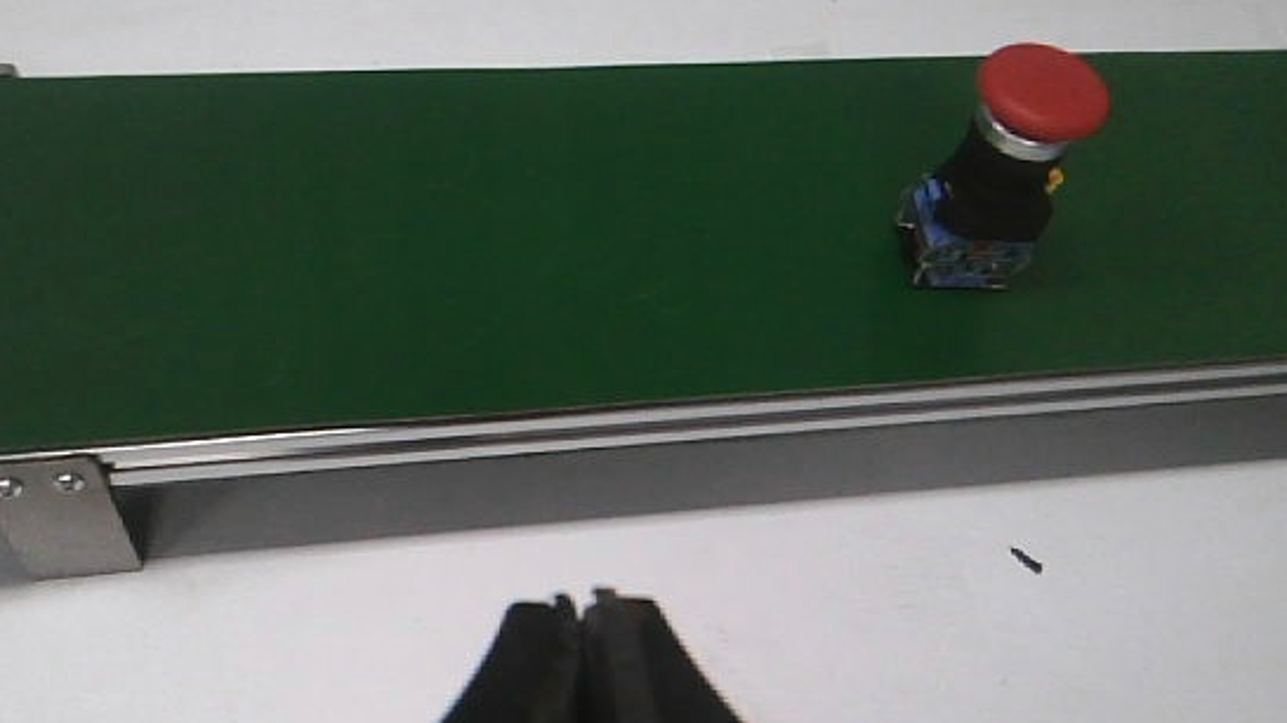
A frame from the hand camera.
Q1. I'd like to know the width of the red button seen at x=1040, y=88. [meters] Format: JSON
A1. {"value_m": 0.036}

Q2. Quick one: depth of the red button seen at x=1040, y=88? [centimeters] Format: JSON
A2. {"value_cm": 33.3}

